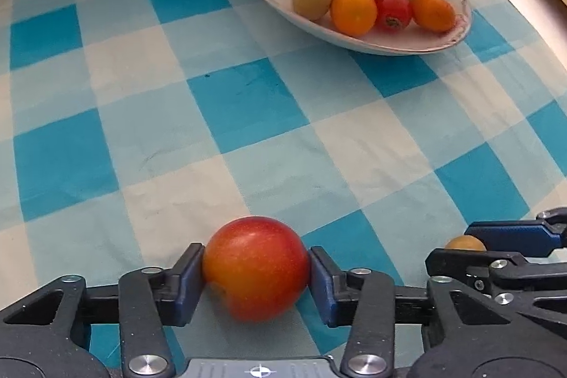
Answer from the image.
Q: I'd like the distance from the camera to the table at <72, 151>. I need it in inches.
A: 7.2 inches
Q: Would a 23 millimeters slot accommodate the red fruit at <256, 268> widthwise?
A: no
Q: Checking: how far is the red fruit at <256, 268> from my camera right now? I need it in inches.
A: 4.9 inches
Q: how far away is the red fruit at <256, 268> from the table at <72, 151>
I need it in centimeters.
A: 12.3 centimeters
